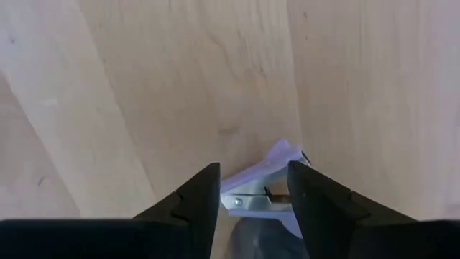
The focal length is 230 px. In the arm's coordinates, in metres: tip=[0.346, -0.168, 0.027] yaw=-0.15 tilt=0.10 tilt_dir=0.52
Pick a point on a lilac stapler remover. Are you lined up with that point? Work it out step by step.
Lilac stapler remover: pixel (262, 180)
Spot straight below the gripper: (245, 148)
Gap right in the picture ~ 0.007 m
Gap up in the picture ~ -0.010 m
Picture right, in the arm's axes = (cos(yaw), sin(yaw)) = (cos(-0.15), sin(-0.15)) = (0.989, -0.149)
Picture up, in the arm's axes = (-sin(yaw), cos(yaw)) = (0.149, 0.989)
Move = gap right * picture right + gap up * picture up = 0.007 * (0.989, -0.149) + (-0.010) * (0.149, 0.989) = (0.005, -0.011) m
Target = tip + move = (0.346, -0.168) + (0.005, -0.011) = (0.351, -0.179) m
Length of the move = sqrt(0.005**2 + (-0.011)**2) = 0.012 m
Lined up (within 0.02 m)? 0.012 < 0.02, so yes
